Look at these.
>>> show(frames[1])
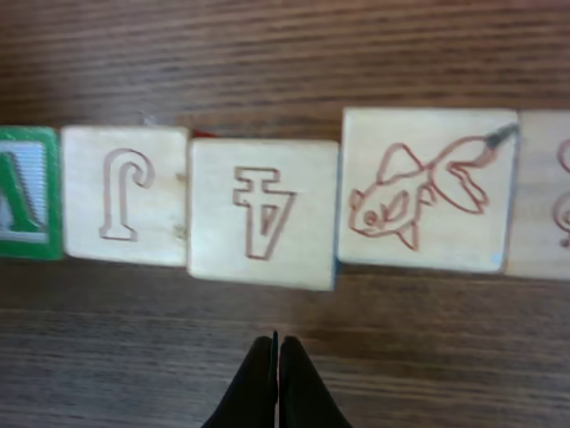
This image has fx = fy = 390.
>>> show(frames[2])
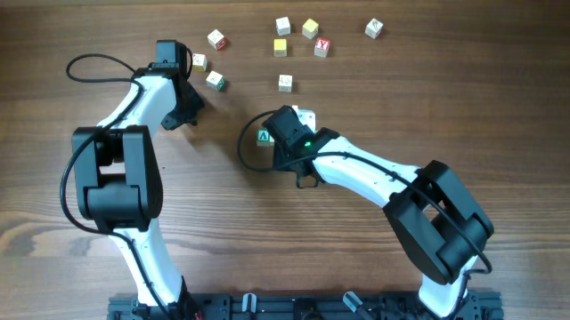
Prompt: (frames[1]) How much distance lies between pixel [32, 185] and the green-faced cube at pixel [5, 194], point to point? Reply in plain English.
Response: I get 0.8 centimetres.

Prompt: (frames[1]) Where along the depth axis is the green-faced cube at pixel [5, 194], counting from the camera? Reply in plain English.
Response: It's roughly 8.6 centimetres from the lens.

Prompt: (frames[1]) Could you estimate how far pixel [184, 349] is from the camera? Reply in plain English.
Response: Around 11.5 centimetres.

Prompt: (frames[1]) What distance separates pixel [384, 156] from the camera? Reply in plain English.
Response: 7.0 centimetres, roughly.

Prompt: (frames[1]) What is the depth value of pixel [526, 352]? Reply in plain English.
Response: 9.8 centimetres or so.

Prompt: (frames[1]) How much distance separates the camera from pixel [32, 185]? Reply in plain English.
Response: Close to 8.4 centimetres.

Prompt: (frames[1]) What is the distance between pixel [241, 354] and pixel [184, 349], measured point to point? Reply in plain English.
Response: Somewhere around 1.8 centimetres.

